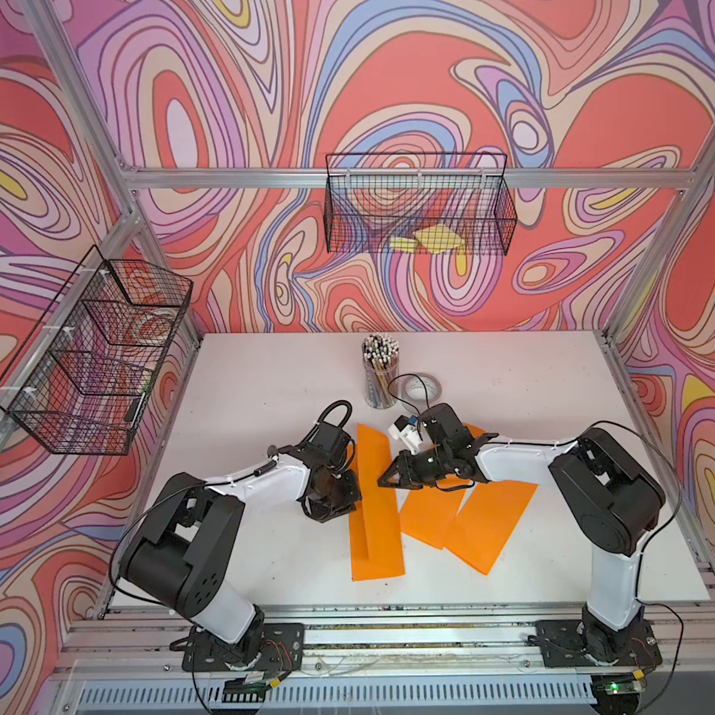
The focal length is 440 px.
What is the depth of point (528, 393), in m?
1.107
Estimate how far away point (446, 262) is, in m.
1.109
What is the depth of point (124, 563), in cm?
46.2
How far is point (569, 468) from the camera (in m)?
0.529
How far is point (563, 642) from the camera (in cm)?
74.7
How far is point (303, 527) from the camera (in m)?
0.883
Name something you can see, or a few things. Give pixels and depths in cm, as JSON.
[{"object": "aluminium frame rail", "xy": [384, 658], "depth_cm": 74.1}, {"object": "yellow sticky notes", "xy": [435, 238], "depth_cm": 93.1}]
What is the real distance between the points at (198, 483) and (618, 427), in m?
0.510
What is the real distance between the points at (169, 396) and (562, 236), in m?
1.066
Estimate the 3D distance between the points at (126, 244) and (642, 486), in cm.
100.1
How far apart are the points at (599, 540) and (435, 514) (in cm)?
41.6
